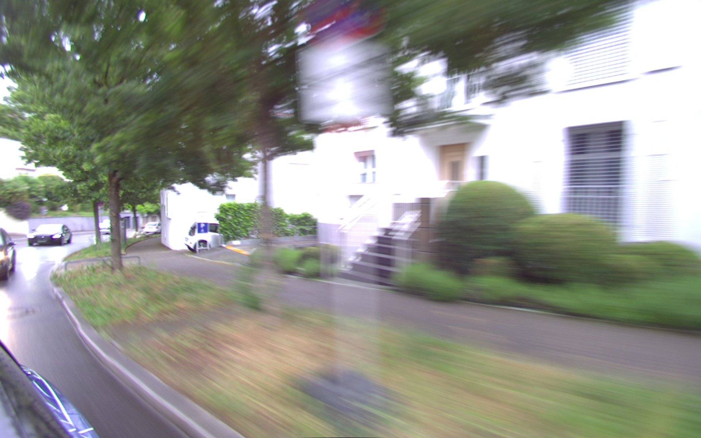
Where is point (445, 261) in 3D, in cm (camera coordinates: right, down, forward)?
(190, 82, 692)

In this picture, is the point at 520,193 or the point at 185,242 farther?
the point at 185,242

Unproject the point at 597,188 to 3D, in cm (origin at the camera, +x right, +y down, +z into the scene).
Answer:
(513, -58, 741)

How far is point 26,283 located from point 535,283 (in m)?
12.0

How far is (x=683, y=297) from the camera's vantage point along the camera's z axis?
4.11 metres

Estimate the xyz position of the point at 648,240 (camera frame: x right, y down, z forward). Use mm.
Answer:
(4509, 330, 5413)

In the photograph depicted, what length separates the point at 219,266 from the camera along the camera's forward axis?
36.3 feet

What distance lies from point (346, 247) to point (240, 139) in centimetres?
333

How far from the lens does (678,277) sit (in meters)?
4.38

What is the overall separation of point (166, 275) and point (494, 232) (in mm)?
7526

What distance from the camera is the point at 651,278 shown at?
468 centimetres

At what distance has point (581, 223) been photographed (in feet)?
17.6

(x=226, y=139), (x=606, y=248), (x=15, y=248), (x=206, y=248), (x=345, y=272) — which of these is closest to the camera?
(x=606, y=248)

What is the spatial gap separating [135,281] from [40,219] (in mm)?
43191

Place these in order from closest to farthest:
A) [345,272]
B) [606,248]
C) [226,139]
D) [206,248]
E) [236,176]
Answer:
[606,248] → [226,139] → [345,272] → [236,176] → [206,248]

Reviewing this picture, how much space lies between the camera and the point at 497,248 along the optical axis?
19.8ft

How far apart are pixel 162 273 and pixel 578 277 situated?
940 centimetres

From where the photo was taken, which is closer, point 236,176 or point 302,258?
point 302,258

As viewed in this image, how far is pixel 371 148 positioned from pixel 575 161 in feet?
18.8

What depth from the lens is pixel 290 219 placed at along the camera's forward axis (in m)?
16.9

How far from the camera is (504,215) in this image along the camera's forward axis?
610cm

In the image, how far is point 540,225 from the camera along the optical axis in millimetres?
5618

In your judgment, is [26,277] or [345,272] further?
[26,277]
